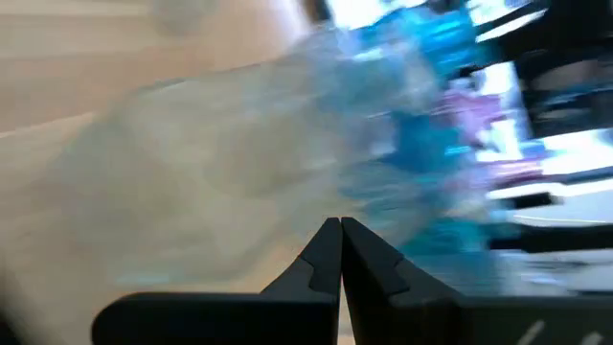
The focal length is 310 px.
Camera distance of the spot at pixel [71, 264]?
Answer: The camera is 219 millimetres from the spot at pixel [71, 264].
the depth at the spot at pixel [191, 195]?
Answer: It's 301 millimetres away.
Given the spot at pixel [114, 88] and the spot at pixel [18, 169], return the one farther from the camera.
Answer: The spot at pixel [114, 88] is the farther one.
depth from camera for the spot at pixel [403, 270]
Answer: It's about 67 millimetres away.
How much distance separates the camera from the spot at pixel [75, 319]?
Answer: 214 millimetres or so.
